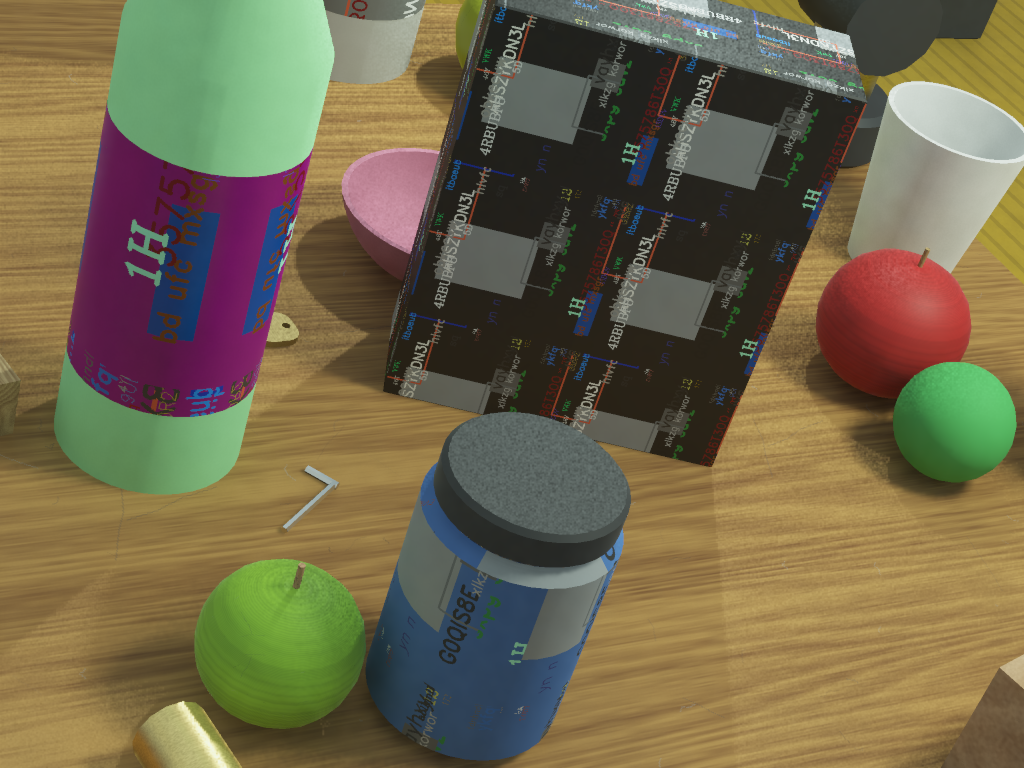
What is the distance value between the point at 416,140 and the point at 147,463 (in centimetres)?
34.6

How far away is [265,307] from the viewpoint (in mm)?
738

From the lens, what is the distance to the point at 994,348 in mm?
1037

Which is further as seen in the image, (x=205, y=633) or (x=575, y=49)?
(x=575, y=49)

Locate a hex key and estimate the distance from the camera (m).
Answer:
[315, 500], 0.785 m

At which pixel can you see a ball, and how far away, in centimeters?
(954, 422), 88.5 centimeters

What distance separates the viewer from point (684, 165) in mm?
789

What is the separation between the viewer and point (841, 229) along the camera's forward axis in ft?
3.599

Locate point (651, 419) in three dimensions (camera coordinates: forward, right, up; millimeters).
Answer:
(865, 62, -16)

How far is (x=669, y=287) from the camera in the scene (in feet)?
2.703

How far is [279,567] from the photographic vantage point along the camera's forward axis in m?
0.673

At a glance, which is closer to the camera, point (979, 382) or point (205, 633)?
point (205, 633)

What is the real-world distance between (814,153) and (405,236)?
0.815ft

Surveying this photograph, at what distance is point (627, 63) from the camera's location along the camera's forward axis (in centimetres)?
76.3

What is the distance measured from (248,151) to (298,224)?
272 mm

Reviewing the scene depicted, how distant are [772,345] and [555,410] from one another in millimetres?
164

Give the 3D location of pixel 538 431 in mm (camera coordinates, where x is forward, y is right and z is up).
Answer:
(677, 9, -17)

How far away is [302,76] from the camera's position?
26.47 inches

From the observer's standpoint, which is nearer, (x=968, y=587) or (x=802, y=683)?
(x=802, y=683)
